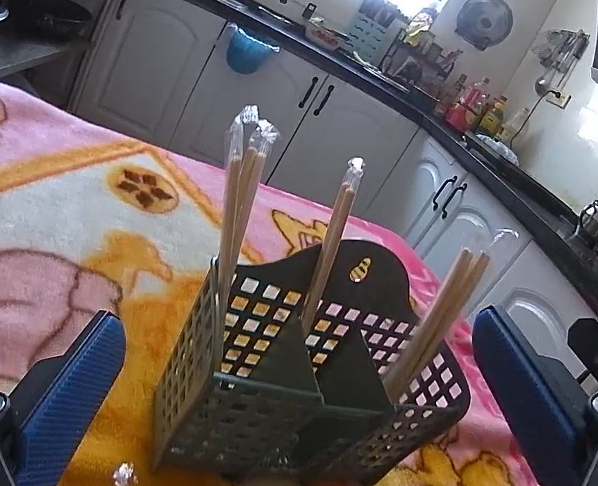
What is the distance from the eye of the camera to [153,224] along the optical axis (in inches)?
16.80

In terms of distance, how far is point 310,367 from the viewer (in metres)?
0.226

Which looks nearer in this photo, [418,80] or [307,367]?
[307,367]

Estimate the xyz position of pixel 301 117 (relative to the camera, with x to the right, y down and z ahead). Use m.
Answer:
(0.011, -0.455, 1.511)

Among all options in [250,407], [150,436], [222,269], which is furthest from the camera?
[150,436]

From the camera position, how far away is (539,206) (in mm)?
1092

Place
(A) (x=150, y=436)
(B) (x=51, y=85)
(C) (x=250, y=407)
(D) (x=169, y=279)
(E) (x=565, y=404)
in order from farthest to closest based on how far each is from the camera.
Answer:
(B) (x=51, y=85) > (D) (x=169, y=279) > (A) (x=150, y=436) > (C) (x=250, y=407) > (E) (x=565, y=404)

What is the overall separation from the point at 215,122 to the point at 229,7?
42.4 centimetres

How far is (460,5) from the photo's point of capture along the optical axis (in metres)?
1.787

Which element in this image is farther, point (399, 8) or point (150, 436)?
point (399, 8)

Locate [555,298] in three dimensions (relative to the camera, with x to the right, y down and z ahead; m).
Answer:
(0.508, 0.121, 0.740)

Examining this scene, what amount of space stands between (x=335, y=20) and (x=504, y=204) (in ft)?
4.298

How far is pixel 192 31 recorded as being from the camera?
132.3 cm

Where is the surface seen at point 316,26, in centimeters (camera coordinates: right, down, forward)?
(7.6, -90.2, 163.8)

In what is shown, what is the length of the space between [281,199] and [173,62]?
1.017 m

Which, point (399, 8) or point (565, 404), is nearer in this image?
point (565, 404)

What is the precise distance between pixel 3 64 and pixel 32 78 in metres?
0.563

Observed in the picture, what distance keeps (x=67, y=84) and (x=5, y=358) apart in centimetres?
144.8

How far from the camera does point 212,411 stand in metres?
0.199

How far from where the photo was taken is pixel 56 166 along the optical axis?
1.341 feet

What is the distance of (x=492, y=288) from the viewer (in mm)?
931

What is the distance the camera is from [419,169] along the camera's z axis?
1456mm

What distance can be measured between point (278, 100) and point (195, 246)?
1.154 m
